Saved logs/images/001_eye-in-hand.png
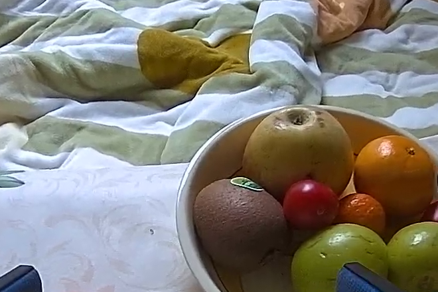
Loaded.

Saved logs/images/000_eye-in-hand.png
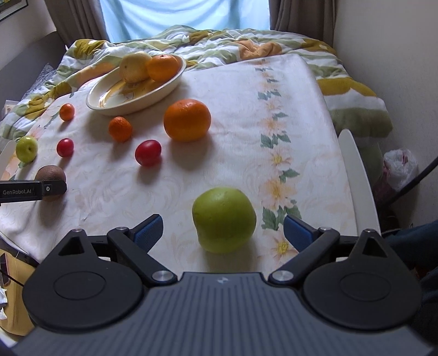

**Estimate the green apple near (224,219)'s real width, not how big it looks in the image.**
1.8 inches

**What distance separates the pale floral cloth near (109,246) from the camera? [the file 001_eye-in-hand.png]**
12.4 inches

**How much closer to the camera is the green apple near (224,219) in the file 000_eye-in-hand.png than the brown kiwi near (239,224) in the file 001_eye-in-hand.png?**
5.5 inches

